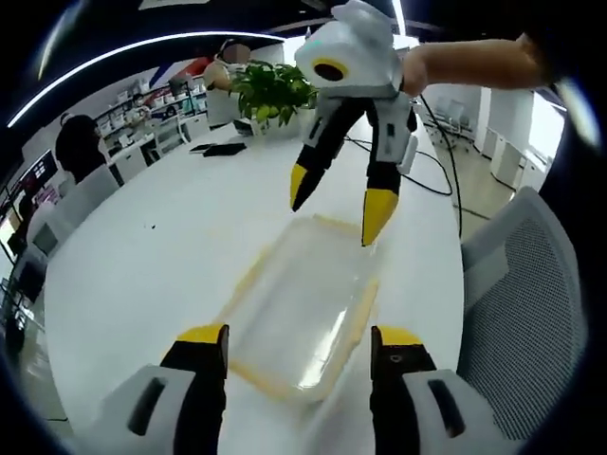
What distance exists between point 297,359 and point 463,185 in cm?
282.2

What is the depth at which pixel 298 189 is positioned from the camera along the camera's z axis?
0.20 m

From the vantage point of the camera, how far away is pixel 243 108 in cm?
62.2

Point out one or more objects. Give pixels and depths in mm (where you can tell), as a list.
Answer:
- white counter (152,257): 297 mm
- clear plastic food container (299,308)
- grey mesh chair (526,304)
- yellow latches (271,381): 162 mm
- potted plant (271,90): 541 mm

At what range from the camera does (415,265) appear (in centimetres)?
25.2

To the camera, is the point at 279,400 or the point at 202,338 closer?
the point at 202,338

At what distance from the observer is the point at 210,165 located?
573 mm

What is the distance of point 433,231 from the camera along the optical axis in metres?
0.30

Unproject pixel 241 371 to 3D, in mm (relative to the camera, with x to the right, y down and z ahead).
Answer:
(-63, 144, 170)

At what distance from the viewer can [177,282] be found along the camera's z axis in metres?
0.26

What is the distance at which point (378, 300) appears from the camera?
222 millimetres

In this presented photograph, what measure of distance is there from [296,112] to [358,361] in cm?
71.0

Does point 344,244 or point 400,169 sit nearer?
point 400,169

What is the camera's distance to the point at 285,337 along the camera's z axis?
0.20 meters

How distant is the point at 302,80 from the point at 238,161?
351 millimetres

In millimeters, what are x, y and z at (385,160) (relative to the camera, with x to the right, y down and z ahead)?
(64, -56, 136)

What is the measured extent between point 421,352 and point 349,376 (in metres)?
0.13

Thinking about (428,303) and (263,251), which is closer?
(428,303)
